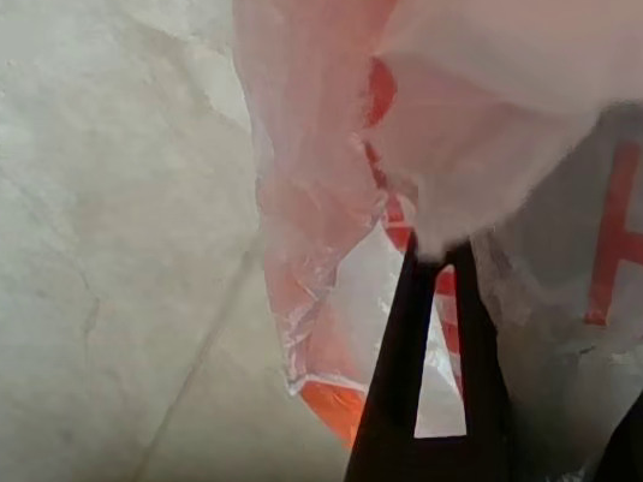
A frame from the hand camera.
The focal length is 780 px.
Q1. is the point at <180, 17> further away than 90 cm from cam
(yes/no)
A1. no

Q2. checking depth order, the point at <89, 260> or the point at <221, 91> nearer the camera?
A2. point at <221, 91>

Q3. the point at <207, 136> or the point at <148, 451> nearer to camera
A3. point at <207, 136>

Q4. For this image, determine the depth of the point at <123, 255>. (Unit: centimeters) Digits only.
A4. 46.9

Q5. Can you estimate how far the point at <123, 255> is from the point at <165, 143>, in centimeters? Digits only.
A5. 8.1

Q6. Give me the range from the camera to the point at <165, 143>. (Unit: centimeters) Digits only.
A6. 42.3

